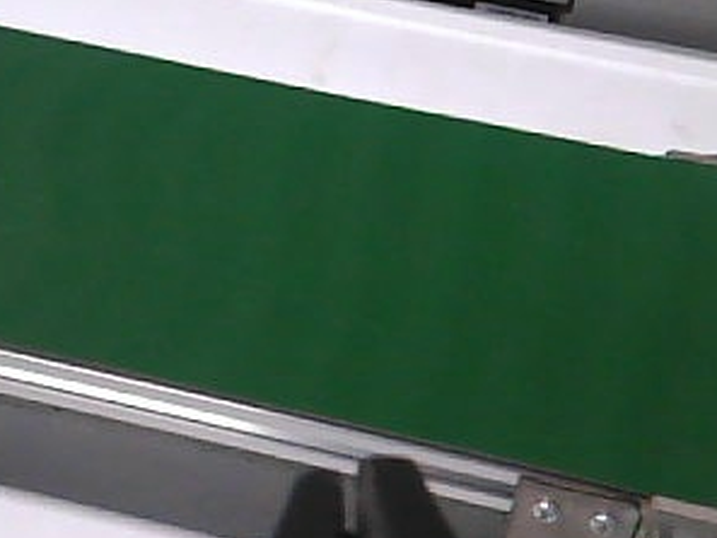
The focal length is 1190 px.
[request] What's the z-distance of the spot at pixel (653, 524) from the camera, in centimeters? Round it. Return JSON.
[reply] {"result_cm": 32}
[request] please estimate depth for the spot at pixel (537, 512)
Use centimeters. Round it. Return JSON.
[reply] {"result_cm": 33}
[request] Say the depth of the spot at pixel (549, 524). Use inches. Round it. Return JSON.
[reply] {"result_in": 13}
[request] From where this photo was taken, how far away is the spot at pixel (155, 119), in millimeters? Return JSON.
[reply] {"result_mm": 418}
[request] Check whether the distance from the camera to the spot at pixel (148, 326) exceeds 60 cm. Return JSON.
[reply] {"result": false}
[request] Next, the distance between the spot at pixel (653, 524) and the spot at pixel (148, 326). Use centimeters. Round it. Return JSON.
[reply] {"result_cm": 15}
